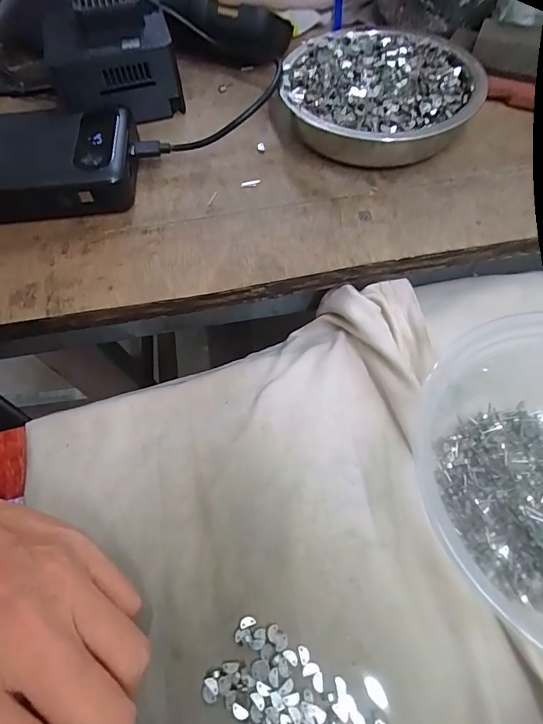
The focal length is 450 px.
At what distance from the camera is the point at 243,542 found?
198mm

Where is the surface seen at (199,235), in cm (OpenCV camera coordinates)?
(-4.0, -7.1, 25.0)

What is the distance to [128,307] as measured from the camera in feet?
0.759

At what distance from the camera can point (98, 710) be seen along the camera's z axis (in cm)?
13.3

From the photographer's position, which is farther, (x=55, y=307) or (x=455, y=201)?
(x=455, y=201)

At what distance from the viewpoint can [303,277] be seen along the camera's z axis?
0.777 feet

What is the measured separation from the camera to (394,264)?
24.2 cm

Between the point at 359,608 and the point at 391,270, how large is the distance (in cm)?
16.6

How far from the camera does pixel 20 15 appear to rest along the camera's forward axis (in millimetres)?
301

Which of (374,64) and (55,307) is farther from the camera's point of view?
(374,64)

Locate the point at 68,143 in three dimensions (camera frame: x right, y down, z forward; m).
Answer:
(-0.115, -0.125, 0.253)

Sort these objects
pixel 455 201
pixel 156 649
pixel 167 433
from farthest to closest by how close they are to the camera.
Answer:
pixel 455 201 → pixel 167 433 → pixel 156 649

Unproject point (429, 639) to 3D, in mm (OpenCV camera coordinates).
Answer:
(64, 112, 180)

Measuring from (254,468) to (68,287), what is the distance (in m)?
0.136

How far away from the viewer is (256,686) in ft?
0.561

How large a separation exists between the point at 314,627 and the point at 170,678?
0.060m

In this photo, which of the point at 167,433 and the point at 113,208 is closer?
the point at 167,433

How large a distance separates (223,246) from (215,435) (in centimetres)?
10.2

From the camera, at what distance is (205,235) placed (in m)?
0.250

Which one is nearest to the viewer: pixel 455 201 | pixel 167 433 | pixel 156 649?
pixel 156 649

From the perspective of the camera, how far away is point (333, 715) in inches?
6.53

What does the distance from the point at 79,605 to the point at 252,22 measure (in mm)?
335

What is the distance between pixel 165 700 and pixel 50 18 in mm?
389
